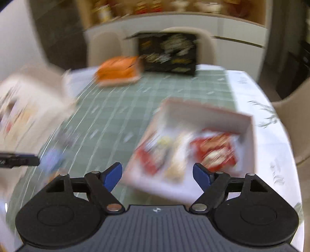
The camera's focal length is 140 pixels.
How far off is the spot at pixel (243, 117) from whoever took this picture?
That's 253 mm.
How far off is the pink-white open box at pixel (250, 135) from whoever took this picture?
That's 236 mm.
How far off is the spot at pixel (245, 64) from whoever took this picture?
That's 992 mm.
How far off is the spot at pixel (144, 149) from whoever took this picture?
That's 228 mm.
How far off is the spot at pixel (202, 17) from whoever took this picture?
That's 814 mm.
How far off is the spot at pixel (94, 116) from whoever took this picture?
That's 386 mm.
